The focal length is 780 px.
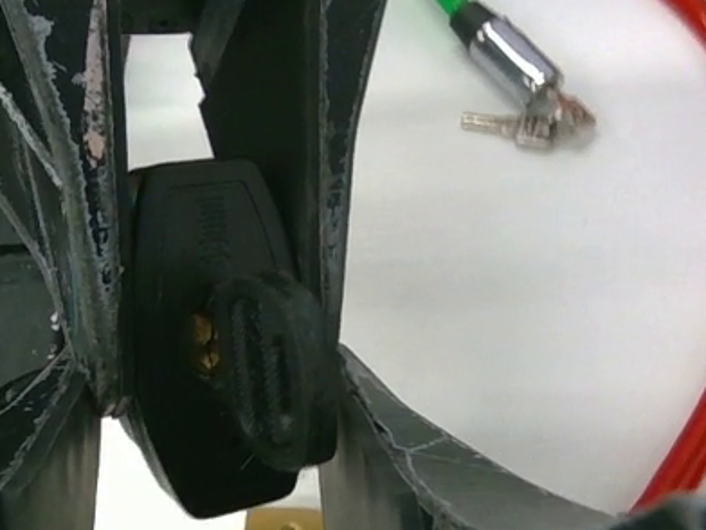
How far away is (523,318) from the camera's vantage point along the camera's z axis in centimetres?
31.7

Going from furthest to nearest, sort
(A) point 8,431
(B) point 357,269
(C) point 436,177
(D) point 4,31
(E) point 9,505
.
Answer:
(C) point 436,177, (B) point 357,269, (D) point 4,31, (A) point 8,431, (E) point 9,505

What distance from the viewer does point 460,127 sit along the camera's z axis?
0.366 metres

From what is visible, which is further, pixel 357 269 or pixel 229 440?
pixel 357 269

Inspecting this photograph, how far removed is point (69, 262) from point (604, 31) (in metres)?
0.335

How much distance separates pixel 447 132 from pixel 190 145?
0.121 m

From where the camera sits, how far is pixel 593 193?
0.344 meters

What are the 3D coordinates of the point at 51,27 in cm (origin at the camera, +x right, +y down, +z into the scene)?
(-3.9, -3.1, 9.6)

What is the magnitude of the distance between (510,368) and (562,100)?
0.404 ft

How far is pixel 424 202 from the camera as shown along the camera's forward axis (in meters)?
0.347

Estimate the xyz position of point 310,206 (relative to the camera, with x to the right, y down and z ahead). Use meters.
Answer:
(-0.007, -0.009, 0.124)

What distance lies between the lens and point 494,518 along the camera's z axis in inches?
2.82

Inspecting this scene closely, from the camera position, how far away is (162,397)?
11.8cm

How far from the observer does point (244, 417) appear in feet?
0.382

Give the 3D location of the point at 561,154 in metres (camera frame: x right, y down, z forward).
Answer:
(0.087, -0.048, 0.355)

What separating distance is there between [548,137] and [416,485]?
0.296m

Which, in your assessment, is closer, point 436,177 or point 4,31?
point 4,31

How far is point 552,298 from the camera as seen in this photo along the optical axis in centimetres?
32.0

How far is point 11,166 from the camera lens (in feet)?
0.434

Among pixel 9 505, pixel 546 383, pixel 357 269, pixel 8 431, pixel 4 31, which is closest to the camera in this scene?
pixel 9 505

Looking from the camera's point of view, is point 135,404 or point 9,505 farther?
point 135,404

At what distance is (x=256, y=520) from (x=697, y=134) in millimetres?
244
